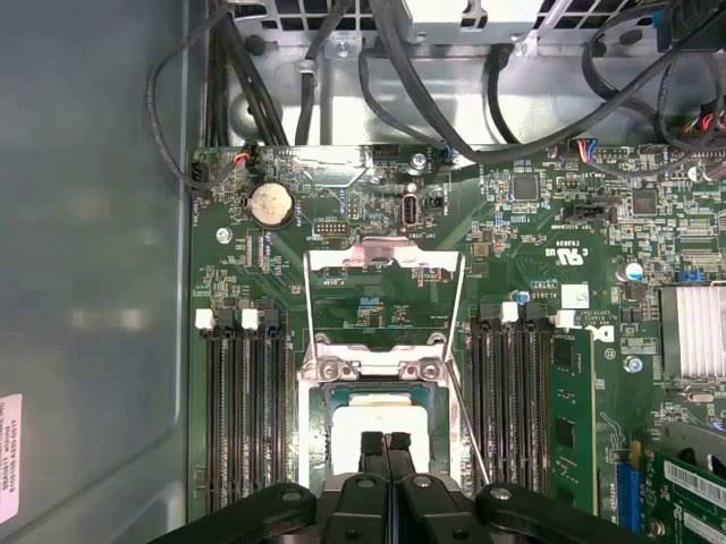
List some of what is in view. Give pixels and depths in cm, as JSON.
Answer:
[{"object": "green motherboard", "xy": [233, 266], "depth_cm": 21.6}, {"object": "cpu", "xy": [381, 422], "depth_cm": 20.2}]

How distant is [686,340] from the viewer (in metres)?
0.202

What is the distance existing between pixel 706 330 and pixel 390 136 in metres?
0.174

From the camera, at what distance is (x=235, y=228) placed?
0.217 meters

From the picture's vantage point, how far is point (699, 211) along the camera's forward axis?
0.709 feet

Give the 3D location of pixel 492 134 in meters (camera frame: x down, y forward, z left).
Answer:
(-0.074, 0.232, -0.069)

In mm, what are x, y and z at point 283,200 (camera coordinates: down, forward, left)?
(-36, 212, 36)

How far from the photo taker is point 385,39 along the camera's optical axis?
15.5 cm

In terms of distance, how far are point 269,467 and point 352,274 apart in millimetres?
98

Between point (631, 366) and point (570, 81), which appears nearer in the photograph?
point (631, 366)

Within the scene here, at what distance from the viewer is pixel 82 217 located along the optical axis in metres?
0.136

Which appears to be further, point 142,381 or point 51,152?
point 142,381

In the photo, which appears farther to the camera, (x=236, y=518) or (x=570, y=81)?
(x=570, y=81)

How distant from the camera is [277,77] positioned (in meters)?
0.239

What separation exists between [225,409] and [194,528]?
12.6cm

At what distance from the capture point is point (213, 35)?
0.767 feet

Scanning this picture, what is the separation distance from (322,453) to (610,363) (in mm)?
142

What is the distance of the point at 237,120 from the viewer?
236 millimetres
